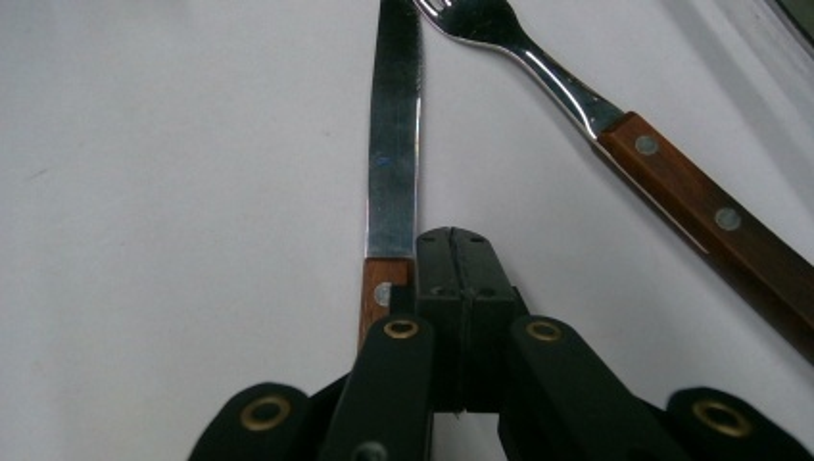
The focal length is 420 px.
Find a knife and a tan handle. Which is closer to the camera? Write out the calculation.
Knife: at (396, 68), depth: about 12.4 cm
Tan handle: at (770, 273), depth: about 9.6 cm
Depths: 9.6 < 12.4
Closer to the camera: tan handle
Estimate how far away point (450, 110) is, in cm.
12.2
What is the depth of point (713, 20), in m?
0.13
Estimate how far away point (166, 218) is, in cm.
11.5
